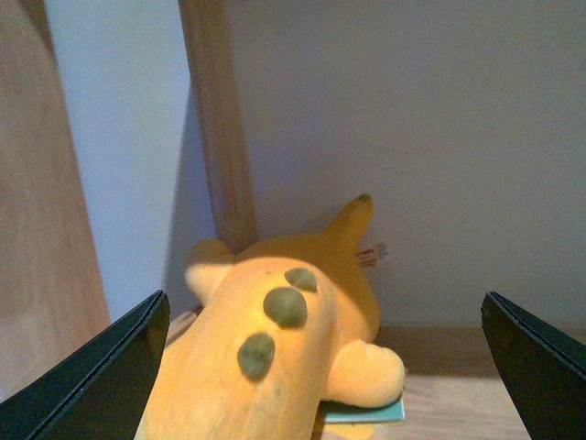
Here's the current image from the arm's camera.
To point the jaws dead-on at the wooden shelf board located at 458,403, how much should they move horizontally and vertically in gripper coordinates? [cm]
Right: 11 cm; down: 18 cm
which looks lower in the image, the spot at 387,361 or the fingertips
The spot at 387,361
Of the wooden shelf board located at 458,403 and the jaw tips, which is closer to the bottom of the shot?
The wooden shelf board located at 458,403
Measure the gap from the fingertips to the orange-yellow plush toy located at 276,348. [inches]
Approximately 4 in
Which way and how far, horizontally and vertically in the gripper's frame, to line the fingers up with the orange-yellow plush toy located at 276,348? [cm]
Left: 2 cm; down: 7 cm
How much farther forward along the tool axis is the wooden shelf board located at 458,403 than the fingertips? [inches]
Approximately 3 in
